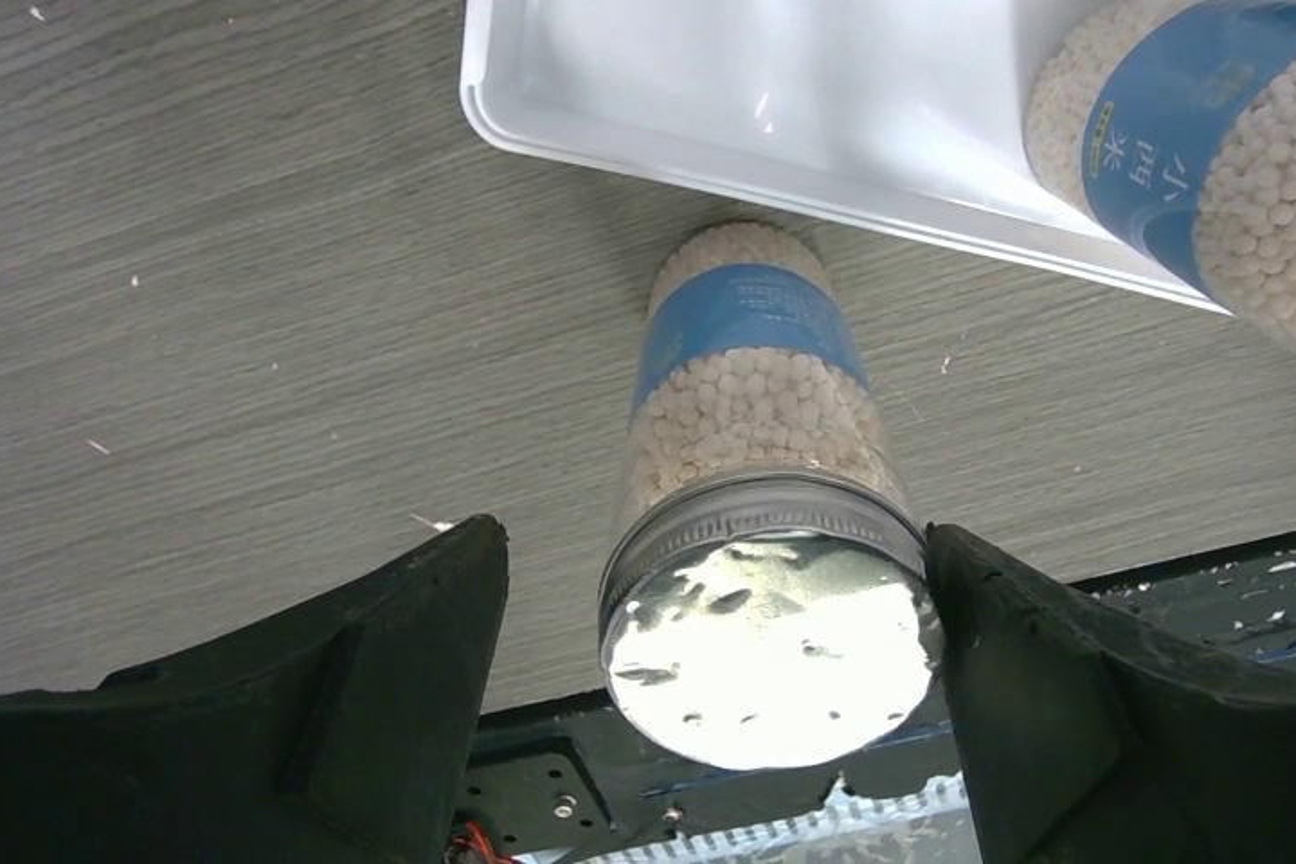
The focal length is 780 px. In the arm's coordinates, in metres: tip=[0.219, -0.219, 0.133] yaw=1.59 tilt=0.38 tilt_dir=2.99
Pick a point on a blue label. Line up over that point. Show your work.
Blue label: at (749, 305)
Where the gripper would land: (712, 529)
Offset right in the picture ≈ 0.011 m
Offset up in the picture ≈ 0.029 m
Picture right, in the arm's axes = (cos(yaw), sin(yaw)) = (cos(1.59), sin(1.59)) = (-0.019, 1.000)
Picture up, in the arm's axes = (-sin(yaw), cos(yaw)) = (-1.000, -0.019)
Move = offset right * picture right + offset up * picture up = 0.011 * (-0.019, 1.000) + 0.029 * (-1.000, -0.019) = (-0.029, 0.010) m
Target = tip + move = (0.219, -0.219) + (-0.029, 0.010) = (0.190, -0.209) m
Distance to move = sqrt((-0.029)^2 + 0.010^2) = 0.031 m
Lined up to begin with (within 0.02 m)? 0.031 >= 0.02, so no
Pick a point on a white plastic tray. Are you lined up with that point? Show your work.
White plastic tray: at (828, 108)
Where the gripper would land: (712, 529)
Offset right in the picture ≈ 0.039 m
Offset up in the picture ≈ 0.063 m
Picture right, in the arm's axes = (cos(yaw), sin(yaw)) = (cos(1.59), sin(1.59)) = (-0.019, 1.000)
Picture up, in the arm's axes = (-sin(yaw), cos(yaw)) = (-1.000, -0.019)
Move = offset right * picture right + offset up * picture up = 0.039 * (-0.019, 1.000) + 0.063 * (-1.000, -0.019) = (-0.064, 0.038) m
Target = tip + move = (0.219, -0.219) + (-0.064, 0.038) = (0.155, -0.181) m
Distance to move = sqrt((-0.064)^2 + 0.038^2) = 0.074 m
Lined up (within 0.02 m)? 0.074 >= 0.02, so no
